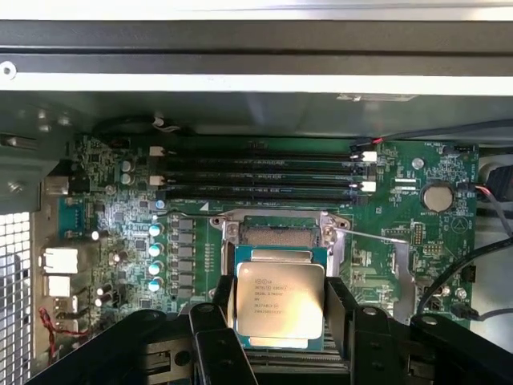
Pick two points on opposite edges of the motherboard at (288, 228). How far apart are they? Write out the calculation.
Physical size ≈ 31.0 cm
Opposite edges: (58, 235), (474, 223)
Apparent size = √((474 - 58)² + (235 - 223)²) = 416 px
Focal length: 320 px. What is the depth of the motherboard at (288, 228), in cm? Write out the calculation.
Distance from the camera = focal length × physical size / apparent size = 320 × 31.0 / 416 = 23.8 cm
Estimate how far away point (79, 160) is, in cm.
24.2
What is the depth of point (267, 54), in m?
0.083
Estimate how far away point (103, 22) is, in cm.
8.4
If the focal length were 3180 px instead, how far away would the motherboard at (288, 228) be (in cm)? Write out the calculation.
Distance from the camera = focal length × physical size / apparent size = 3180 × 31.0 / 416 = 237.0 cm
